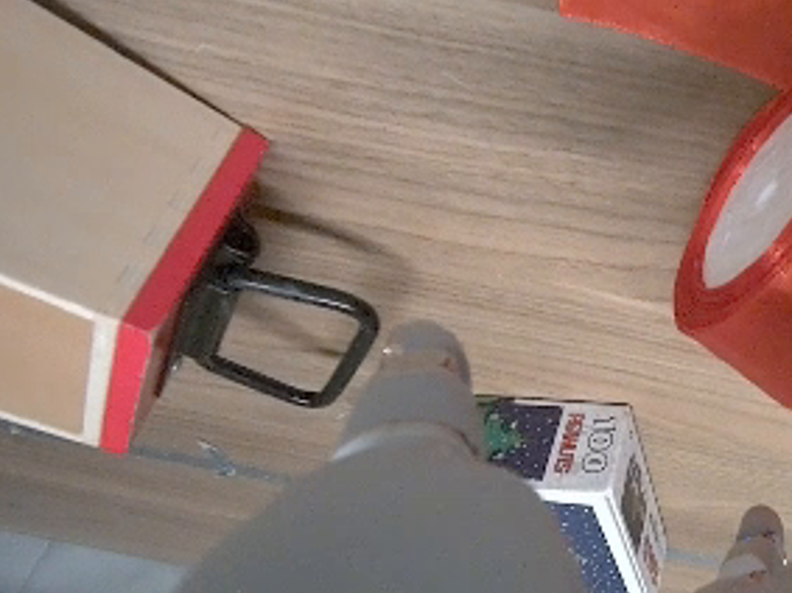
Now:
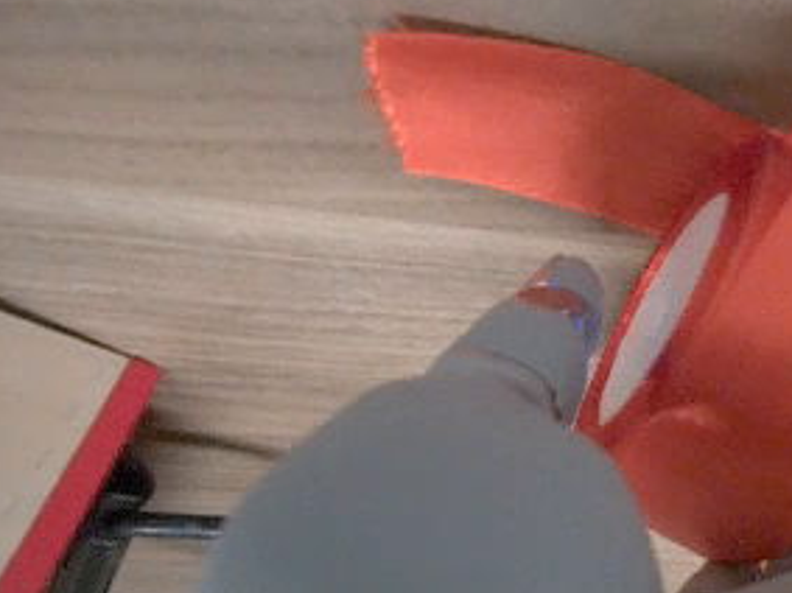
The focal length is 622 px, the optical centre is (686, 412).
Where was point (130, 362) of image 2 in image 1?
[242, 130]
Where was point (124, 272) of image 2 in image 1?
[241, 34]
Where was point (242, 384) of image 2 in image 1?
[336, 165]
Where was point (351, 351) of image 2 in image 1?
[434, 138]
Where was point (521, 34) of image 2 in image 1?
out of view
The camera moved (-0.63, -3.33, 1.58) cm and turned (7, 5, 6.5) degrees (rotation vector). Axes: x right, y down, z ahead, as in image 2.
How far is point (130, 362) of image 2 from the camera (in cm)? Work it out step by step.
Match in image 1: (242, 130)
Lens distortion: small, but non-square pixels can throw off triangulation
Estimated depth ≈ 21.2 cm
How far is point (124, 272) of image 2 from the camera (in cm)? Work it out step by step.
Match in image 1: (241, 34)
Lens distortion: small, but non-square pixels can throw off triangulation
Estimated depth ≈ 19.1 cm
